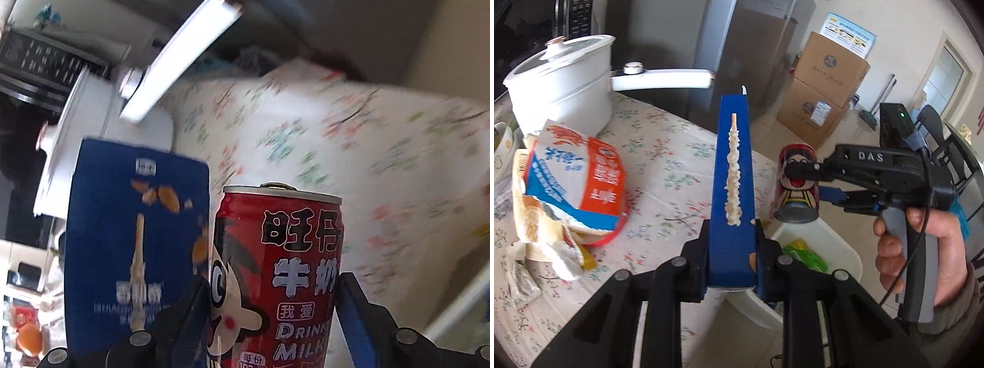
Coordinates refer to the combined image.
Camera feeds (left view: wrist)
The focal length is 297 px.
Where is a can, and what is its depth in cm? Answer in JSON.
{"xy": [276, 251], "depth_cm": 9.1}
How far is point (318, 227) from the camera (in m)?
0.10
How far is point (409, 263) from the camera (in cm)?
18.7
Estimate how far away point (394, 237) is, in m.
0.18
